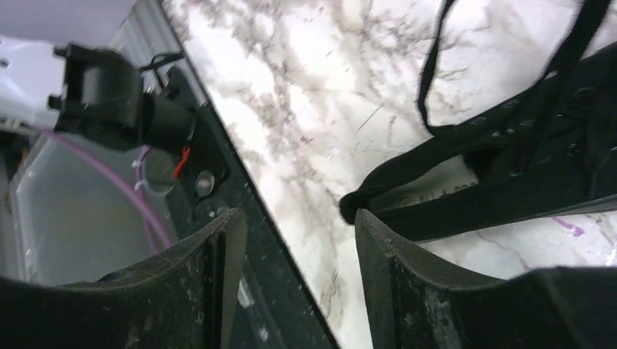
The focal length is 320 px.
(1) hmm, the all-black low-cut shoe located at (536, 145)... left of my hand or right? Tell me briefly.
Solution: Easy: right.
